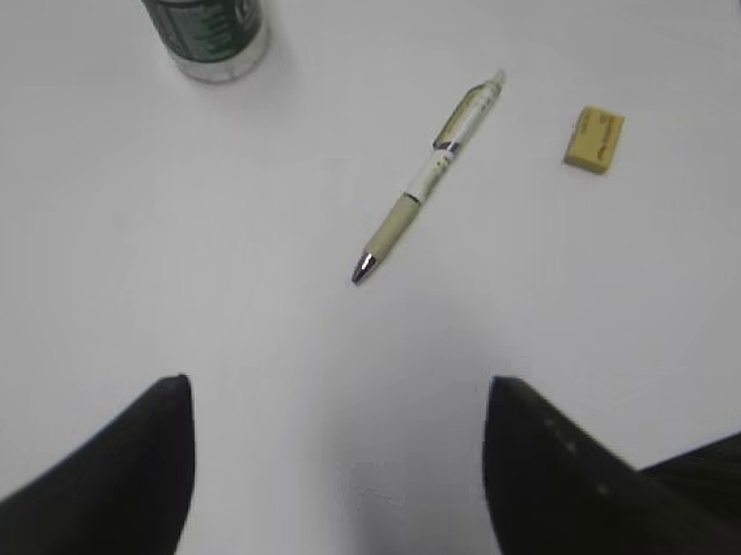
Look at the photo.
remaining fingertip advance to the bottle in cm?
I'd say 22.3 centimetres.

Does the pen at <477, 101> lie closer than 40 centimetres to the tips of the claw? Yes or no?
Yes.

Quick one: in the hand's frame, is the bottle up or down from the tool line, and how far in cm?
Around 7.2 centimetres up, I think.

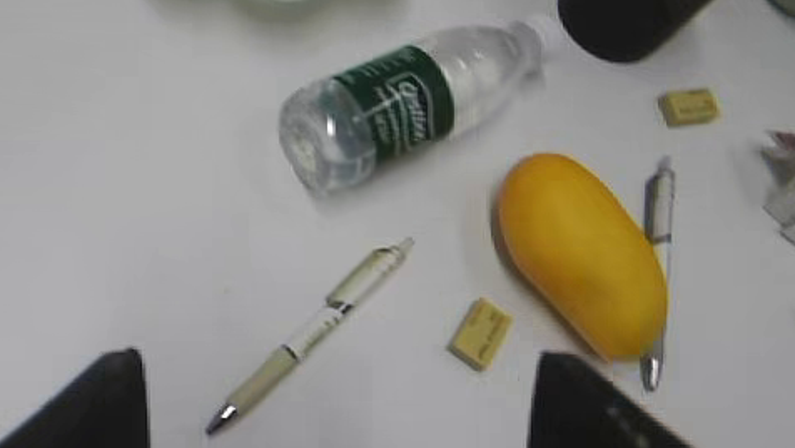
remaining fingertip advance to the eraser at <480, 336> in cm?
I'd say 27.2 centimetres.

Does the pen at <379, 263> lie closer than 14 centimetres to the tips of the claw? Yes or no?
No.

